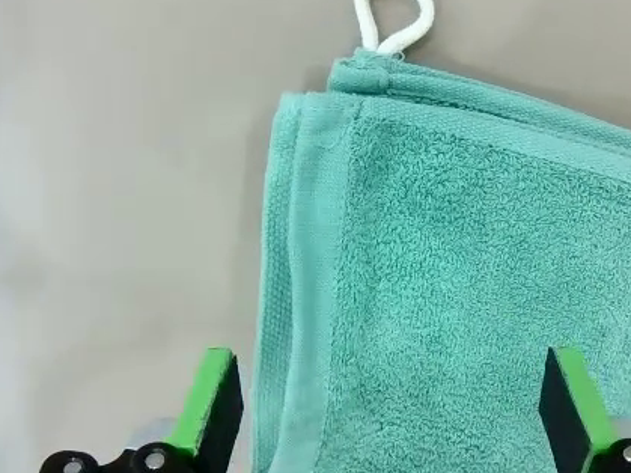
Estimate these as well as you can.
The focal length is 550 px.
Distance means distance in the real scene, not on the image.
A straight line from the spot at pixel (454, 253) to the spot at pixel (255, 170) would be 81 mm long.
From the camera's viewpoint, the farther of the spot at pixel (118, 305) and the spot at pixel (255, 170) is the spot at pixel (118, 305).
The spot at pixel (36, 386) and the spot at pixel (345, 356) differ in depth, and the closer of them is the spot at pixel (345, 356).
Of the spot at pixel (628, 21) and the spot at pixel (82, 267), the lower depth value goes to the spot at pixel (628, 21).
Taking depth into account, the spot at pixel (82, 267) and the spot at pixel (36, 386) are 109 mm apart.
The range from the camera to the spot at pixel (454, 253) is 183 mm.
The real-world distance between the spot at pixel (345, 356) and the spot at pixel (628, 21) is approximately 158 mm.
